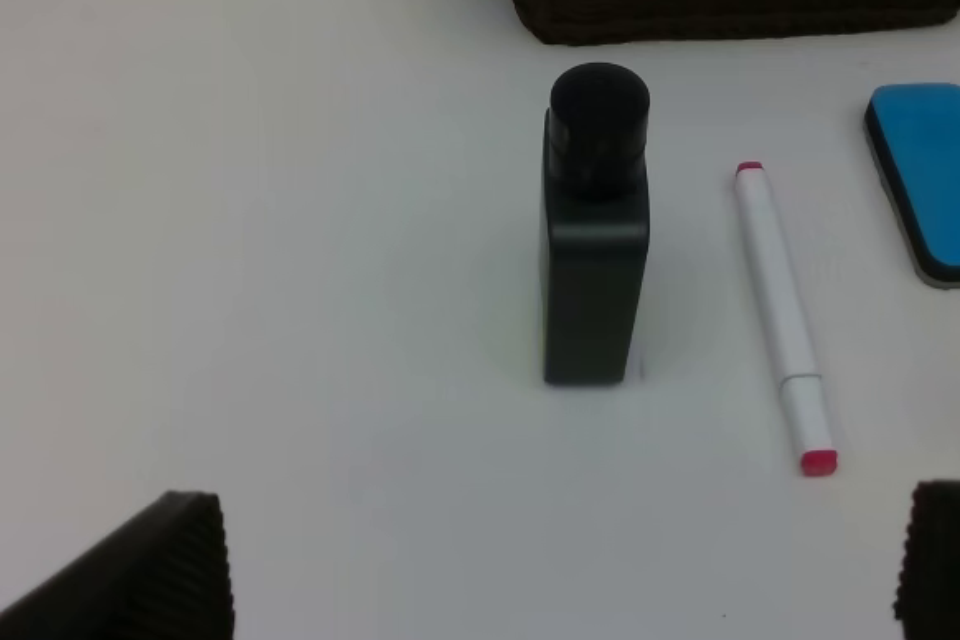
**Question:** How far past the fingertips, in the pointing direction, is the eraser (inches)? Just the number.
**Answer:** 13.3

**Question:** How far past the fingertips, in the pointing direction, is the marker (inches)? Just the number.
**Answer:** 11.0

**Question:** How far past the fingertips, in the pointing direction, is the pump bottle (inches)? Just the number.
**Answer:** 8.2

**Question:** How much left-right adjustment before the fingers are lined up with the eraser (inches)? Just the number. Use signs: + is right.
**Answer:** 7.4

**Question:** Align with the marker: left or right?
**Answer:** right

